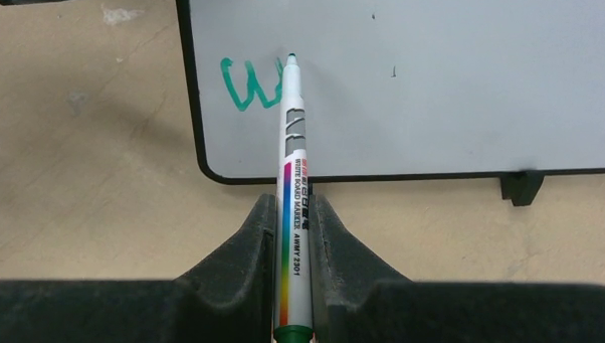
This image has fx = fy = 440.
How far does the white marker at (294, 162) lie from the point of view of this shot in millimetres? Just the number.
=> 151
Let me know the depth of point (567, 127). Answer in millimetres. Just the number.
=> 271
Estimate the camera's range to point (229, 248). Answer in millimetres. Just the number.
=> 96
